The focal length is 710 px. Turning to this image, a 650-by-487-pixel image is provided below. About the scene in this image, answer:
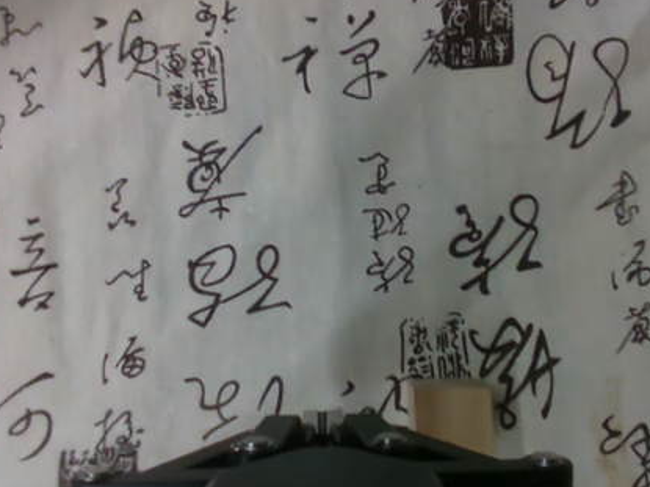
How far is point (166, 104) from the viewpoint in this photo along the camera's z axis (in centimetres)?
29.7

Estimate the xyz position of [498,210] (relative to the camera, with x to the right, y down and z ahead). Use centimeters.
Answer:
(7.2, -1.4, 29.2)

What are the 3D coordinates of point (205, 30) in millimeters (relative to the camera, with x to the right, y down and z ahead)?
(-50, -90, 299)

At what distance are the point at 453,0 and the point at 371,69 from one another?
0.045 metres

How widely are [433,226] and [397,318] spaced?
0.041m

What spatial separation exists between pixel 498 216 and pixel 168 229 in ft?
0.449

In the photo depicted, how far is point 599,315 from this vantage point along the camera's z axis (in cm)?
29.0

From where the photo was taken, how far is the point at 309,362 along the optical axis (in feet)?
0.941

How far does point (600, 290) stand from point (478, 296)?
0.050 metres

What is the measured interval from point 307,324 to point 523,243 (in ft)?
0.313

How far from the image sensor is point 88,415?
0.939 ft

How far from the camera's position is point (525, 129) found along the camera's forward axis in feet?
0.970

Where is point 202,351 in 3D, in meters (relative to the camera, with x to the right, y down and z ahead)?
(-0.049, 0.044, 0.287)

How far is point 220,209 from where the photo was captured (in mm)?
293

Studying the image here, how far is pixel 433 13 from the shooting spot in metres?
0.298

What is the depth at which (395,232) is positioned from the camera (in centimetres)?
29.1

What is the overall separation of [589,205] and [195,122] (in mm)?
168

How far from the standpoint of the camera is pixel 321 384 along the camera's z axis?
0.940 ft
